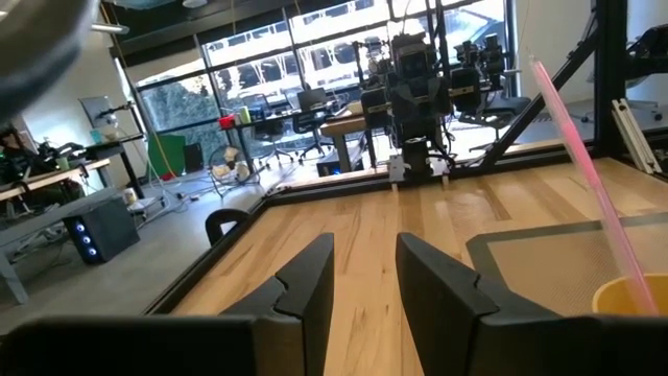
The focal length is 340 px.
<question>Please say if the thin translucent pink utensil is on the left or right of the tool.</question>
<answer>right</answer>
<question>Report the depth value at the thin translucent pink utensil.</question>
<answer>approx. 186mm</answer>
